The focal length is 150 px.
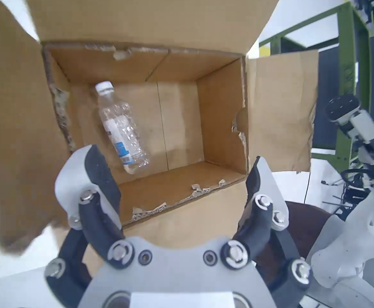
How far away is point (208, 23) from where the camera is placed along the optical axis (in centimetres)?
19.8

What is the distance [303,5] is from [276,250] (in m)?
2.747

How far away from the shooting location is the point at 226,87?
31.9cm

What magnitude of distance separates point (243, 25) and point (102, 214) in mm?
298

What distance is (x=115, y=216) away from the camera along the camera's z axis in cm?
8.5

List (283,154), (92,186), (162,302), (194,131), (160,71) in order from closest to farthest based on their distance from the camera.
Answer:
(162,302)
(92,186)
(160,71)
(283,154)
(194,131)

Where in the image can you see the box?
[217, 114]

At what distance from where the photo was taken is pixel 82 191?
3.24 inches

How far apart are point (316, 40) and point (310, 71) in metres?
2.287

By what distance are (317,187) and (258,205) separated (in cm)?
298.6

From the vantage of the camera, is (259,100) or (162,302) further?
(259,100)

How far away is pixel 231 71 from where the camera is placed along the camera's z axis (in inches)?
11.76

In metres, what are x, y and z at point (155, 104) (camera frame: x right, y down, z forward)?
(-0.076, -0.121, 0.364)

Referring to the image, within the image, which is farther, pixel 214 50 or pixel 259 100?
pixel 259 100

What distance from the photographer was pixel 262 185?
0.101 metres

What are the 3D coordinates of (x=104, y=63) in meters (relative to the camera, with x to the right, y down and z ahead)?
(-0.123, -0.136, 0.213)

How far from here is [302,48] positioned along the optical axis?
0.925 metres

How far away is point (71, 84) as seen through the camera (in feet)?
0.854
